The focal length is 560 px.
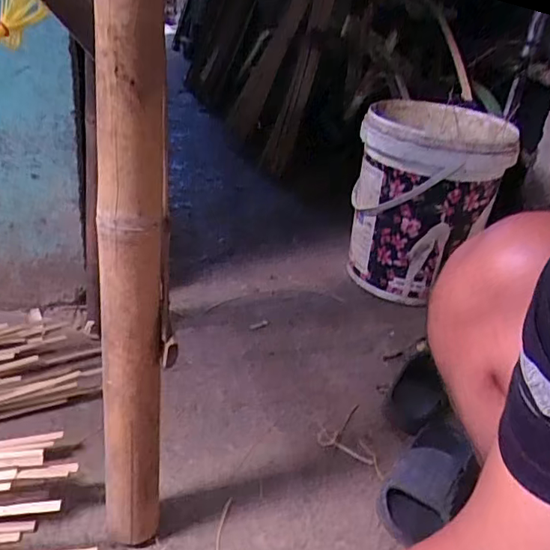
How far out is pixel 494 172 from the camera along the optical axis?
1.077 meters

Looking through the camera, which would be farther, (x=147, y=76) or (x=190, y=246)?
(x=190, y=246)

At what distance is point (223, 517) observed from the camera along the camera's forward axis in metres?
0.705

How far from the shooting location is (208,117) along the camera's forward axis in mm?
2419

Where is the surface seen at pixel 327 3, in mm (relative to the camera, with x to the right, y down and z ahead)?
(182, -950, 1947)

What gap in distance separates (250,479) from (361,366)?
0.347 metres

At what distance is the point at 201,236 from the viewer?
142.3cm

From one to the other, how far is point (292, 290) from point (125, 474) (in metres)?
0.675

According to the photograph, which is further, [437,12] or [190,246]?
[437,12]

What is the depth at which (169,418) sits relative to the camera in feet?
2.773

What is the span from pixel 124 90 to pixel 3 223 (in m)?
0.604

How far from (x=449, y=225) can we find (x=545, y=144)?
0.363 metres

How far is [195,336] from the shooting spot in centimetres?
103.7

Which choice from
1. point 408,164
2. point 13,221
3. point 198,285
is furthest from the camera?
point 198,285

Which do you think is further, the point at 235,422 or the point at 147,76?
the point at 235,422

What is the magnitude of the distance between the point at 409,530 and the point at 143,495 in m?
0.330

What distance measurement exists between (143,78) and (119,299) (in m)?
0.202

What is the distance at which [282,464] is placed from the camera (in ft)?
2.606

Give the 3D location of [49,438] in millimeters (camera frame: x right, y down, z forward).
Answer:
(-302, 219, 746)

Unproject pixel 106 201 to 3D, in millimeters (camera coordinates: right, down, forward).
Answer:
(-147, -64, 488)

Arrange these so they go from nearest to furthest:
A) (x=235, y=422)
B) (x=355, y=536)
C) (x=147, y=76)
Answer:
(x=147, y=76), (x=355, y=536), (x=235, y=422)

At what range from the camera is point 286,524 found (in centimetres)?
70.9

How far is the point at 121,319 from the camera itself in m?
0.535
